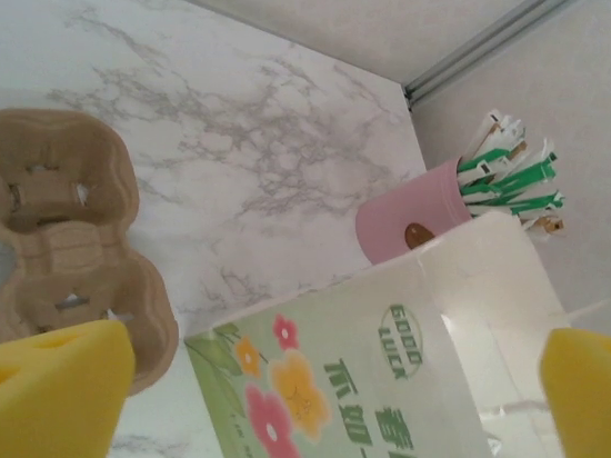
### Is the gripper going to be short of the brown cup carrier even after moving 4.7 inches in the direction it points? Write 1 for yes and 0 for no.
1

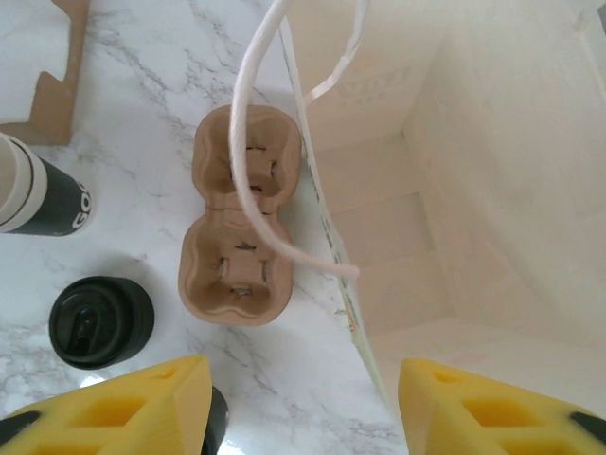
### Is the gripper going to be short of the brown cup carrier @ 234,282 even after moving 5.1 inches in the direction it points? Write 1 for yes and 0 for no.
1

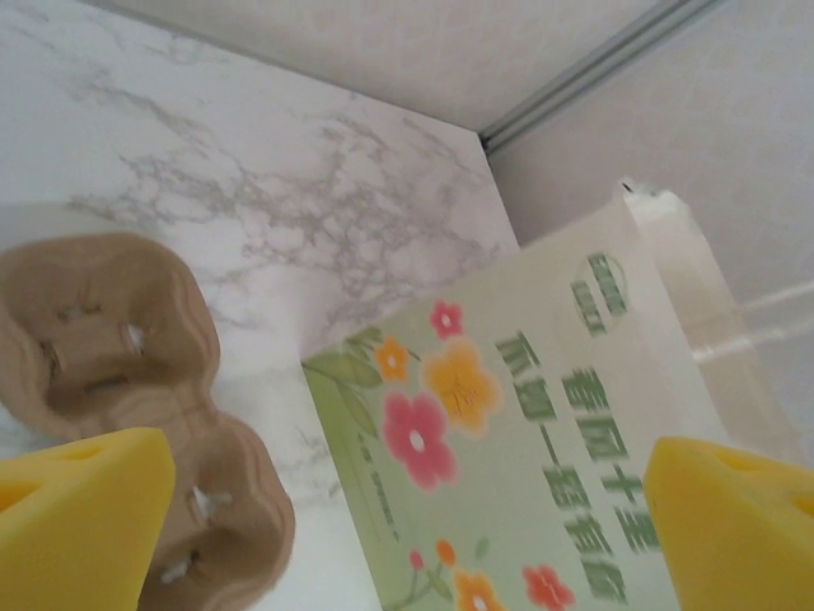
### Is the gripper going to be short of the brown pulp cup carrier even after moving 3 inches in the direction it points? Write 1 for yes and 0 for no.
1

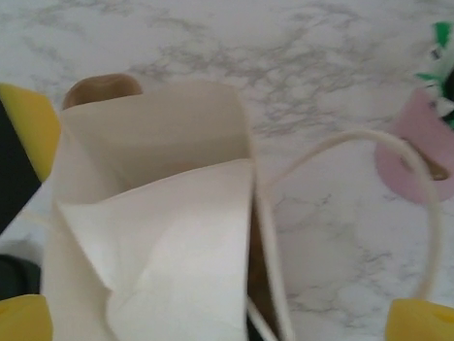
### Is the gripper going to be short of the brown oval badge @ 439,174 even after moving 5 inches in the direction it points? Write 1 for yes and 0 for no.
1

